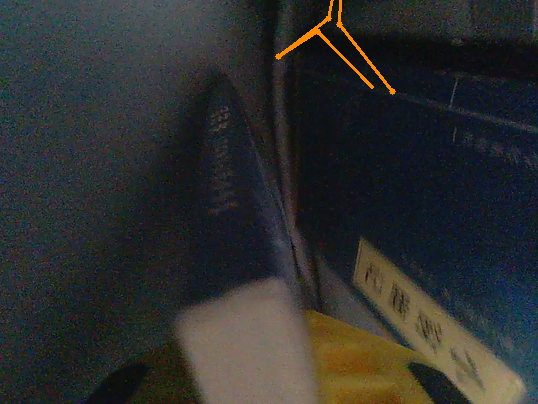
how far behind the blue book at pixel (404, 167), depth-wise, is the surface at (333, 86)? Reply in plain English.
3.4 centimeters.
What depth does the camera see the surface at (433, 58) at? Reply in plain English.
Looks like 11.0 centimeters.
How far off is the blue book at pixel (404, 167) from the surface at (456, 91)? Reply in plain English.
roughly 3.4 centimeters
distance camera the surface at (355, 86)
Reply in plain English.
Approximately 14.7 centimeters.
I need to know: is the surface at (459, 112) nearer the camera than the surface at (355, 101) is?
yes
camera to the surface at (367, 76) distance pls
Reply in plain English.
Approximately 13.9 centimeters.
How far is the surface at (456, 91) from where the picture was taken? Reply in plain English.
I'd estimate 10.3 centimeters.
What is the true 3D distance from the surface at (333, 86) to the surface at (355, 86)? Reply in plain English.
It comes to 1.7 centimeters.
